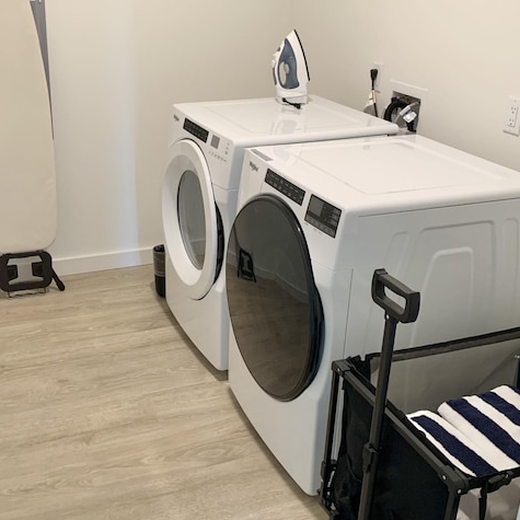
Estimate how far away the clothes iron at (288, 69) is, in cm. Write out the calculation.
Edge pixels: (288, 33), (298, 107)
True span parallel to the image plane ~ 28.6 cm
Apparent span = sqrt((298 - 288)**2 + (107 - 33)**2) = 75 px
Focal length ~ 700 px
Distance from the camera = focal length * true span / apparent span = 700 * 28.6 / 75 = 266.9 cm
